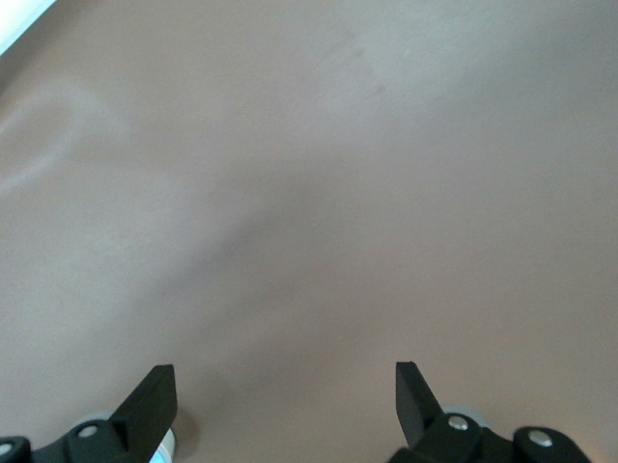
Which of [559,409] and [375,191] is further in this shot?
[559,409]

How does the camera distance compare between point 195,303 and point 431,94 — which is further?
point 195,303

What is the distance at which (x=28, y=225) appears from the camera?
0.501 meters

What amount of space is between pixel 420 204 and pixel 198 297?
0.326 meters

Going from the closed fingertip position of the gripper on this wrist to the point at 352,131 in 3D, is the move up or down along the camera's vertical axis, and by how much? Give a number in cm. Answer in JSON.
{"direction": "up", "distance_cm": 18.3}

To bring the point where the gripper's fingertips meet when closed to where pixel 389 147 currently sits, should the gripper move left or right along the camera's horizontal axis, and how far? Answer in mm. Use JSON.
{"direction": "right", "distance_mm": 106}

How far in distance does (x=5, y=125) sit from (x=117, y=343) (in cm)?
32.2

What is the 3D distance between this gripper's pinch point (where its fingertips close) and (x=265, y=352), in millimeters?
398

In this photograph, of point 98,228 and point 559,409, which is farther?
point 559,409

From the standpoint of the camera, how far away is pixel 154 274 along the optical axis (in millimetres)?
516

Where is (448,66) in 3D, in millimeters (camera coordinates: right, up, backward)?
(158, 193, -428)

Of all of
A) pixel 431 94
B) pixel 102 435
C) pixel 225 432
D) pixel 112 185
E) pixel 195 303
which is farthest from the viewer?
pixel 225 432

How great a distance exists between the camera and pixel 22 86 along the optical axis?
44.9 centimetres

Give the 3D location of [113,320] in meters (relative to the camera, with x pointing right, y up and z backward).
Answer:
(-0.285, -0.126, -0.534)

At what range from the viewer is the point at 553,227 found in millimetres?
473

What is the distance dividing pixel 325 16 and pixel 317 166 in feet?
0.552

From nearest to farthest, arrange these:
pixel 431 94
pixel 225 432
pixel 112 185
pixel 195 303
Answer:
pixel 431 94 → pixel 112 185 → pixel 195 303 → pixel 225 432

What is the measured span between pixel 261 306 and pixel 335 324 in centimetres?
10.7

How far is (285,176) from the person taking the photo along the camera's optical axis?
0.470 meters

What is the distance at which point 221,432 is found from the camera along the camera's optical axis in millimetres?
582

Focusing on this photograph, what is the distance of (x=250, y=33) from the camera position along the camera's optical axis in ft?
1.400

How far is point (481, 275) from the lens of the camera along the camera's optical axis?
49.6cm

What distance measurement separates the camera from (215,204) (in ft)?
1.588

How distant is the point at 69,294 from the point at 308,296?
1.121 ft

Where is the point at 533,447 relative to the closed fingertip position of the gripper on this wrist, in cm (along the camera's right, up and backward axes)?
(6.6, 0.6, 7.2)

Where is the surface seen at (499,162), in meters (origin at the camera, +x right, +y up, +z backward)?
(0.230, 0.086, -0.454)

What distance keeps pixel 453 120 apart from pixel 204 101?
0.983 feet
